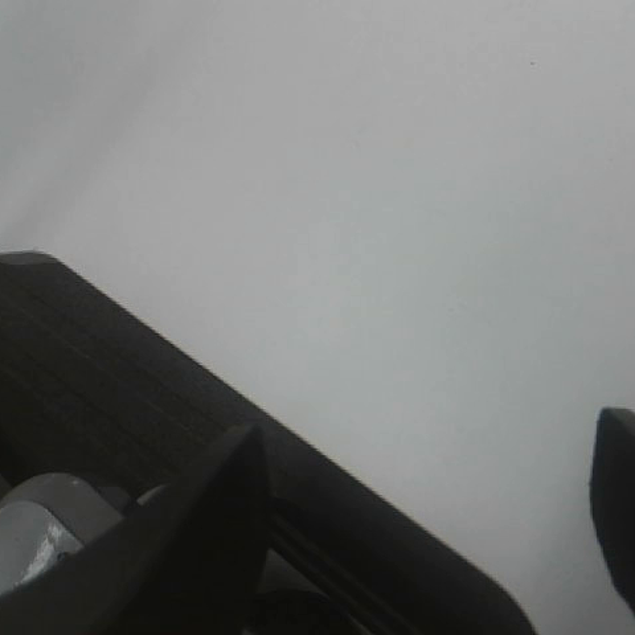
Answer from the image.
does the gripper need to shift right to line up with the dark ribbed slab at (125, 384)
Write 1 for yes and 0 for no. 0
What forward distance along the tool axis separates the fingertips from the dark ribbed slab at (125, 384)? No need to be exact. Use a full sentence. Only counting the approach direction, the dark ribbed slab at (125, 384) is forward of the fingertip plane by 18 centimeters.
